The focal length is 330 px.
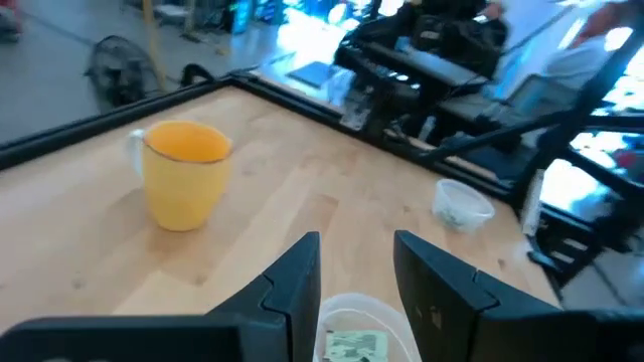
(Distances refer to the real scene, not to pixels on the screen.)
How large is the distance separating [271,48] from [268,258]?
4767 millimetres

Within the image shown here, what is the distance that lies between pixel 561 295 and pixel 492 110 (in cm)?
85.8

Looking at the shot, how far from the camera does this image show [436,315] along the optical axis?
0.075 metres

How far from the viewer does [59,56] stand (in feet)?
8.450

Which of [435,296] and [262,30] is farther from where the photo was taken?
[262,30]

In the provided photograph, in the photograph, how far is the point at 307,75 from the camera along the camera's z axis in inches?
164.39

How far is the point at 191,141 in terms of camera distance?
14.26 inches

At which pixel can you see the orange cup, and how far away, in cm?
(186, 175), 30.7 cm

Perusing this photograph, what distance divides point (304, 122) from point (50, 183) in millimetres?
489

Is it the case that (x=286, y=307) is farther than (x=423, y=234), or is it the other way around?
(x=423, y=234)

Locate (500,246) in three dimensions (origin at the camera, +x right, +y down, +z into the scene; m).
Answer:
(0.314, 0.111, 0.578)

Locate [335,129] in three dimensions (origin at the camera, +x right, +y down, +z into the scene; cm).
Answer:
(2.6, -13.1, 77.4)

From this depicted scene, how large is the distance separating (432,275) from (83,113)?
2.577m

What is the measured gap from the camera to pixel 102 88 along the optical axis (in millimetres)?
1652

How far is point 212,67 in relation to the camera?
136.69 inches

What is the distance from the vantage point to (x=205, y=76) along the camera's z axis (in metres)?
0.707

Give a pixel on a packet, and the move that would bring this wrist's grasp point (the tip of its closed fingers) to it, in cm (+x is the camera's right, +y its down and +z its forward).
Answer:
(354, 346), offset (1.6, 12.2, 17.3)

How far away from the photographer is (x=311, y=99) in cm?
85.6

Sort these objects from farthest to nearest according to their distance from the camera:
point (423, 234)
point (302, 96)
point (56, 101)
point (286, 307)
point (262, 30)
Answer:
point (262, 30)
point (56, 101)
point (302, 96)
point (423, 234)
point (286, 307)
